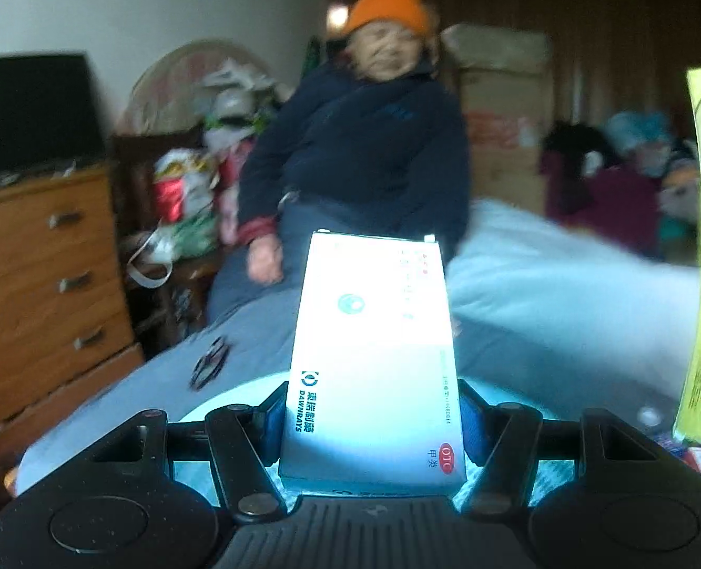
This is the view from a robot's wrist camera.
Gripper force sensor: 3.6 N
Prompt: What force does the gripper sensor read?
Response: The gripper force sensor reads 3.6 N.

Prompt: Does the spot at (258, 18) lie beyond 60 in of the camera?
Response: Yes.

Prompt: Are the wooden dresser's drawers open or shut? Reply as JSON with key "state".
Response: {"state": "shut"}

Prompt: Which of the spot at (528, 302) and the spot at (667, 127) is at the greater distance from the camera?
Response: Probably the spot at (667, 127).

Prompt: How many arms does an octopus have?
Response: An octopus has eight arms.

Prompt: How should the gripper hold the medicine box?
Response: Gently by its sides, without crushing it

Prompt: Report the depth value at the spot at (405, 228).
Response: Roughly 34.0 in from the viewpoint.

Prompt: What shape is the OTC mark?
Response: A small oval

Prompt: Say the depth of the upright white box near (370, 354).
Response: Its depth is about 4.9 in.

